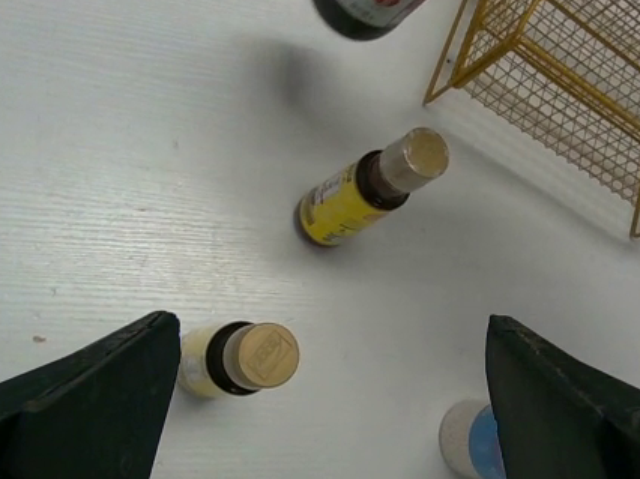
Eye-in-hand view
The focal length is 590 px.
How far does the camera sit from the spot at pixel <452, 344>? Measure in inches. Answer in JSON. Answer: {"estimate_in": 18.1}
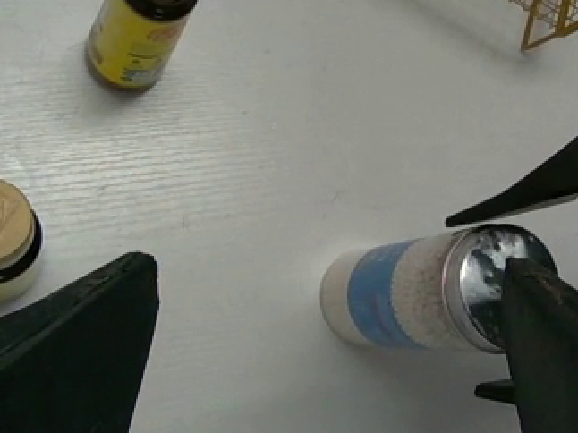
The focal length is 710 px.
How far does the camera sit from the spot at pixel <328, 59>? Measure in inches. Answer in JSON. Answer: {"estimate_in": 18.2}
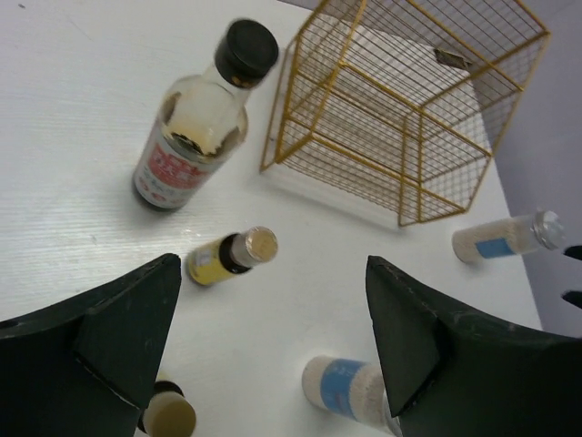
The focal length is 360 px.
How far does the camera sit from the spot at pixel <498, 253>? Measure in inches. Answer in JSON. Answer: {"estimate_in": 22.5}
